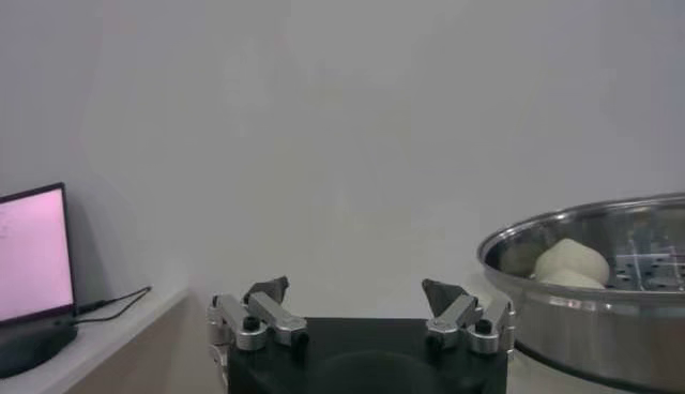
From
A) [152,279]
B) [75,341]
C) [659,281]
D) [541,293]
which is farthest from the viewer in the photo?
[152,279]

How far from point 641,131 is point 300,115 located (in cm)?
60.4

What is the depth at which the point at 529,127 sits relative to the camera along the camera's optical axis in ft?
2.036

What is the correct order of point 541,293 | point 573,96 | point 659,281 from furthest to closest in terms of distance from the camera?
point 573,96 > point 659,281 > point 541,293

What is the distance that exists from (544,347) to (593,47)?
1.838 ft

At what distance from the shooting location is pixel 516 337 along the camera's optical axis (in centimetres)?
32.4

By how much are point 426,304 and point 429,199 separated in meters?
0.198

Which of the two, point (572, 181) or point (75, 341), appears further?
point (572, 181)

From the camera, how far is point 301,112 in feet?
2.079

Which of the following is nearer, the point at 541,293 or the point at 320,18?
the point at 541,293

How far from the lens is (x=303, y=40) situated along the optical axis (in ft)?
2.042

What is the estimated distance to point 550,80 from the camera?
611mm

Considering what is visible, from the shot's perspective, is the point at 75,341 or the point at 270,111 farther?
the point at 270,111

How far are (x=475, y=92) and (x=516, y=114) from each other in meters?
0.081

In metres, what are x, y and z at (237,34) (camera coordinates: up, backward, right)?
(0.292, -0.626, -0.191)

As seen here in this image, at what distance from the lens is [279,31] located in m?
0.623

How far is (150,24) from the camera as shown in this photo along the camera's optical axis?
2.069ft

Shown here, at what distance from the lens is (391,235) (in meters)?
0.650

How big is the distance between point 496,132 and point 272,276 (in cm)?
48.6

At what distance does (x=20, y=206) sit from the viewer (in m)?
0.638

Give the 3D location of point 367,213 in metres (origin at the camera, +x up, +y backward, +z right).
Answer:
(-0.028, -0.647, 0.043)

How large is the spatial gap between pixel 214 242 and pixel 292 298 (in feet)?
0.592

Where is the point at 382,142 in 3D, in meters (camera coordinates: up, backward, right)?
(0.100, -0.634, 0.070)
